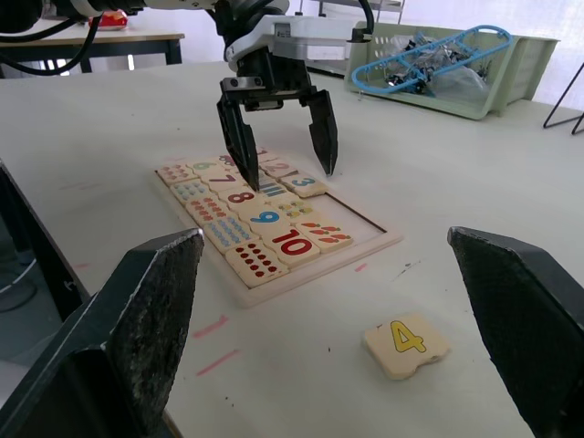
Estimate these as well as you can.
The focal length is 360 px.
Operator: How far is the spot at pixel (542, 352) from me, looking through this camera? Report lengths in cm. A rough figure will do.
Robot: Its depth is about 7 centimetres.
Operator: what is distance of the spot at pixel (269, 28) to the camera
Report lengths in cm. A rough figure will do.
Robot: 24 centimetres or so.
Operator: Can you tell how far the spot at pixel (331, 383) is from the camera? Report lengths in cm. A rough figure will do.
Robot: I'd say 16 centimetres.
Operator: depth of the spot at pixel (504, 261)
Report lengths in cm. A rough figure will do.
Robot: The spot at pixel (504, 261) sits about 8 centimetres away.
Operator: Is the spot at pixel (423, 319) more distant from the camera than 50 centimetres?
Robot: No.
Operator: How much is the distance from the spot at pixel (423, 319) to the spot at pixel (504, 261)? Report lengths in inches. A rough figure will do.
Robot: Roughly 5 inches.
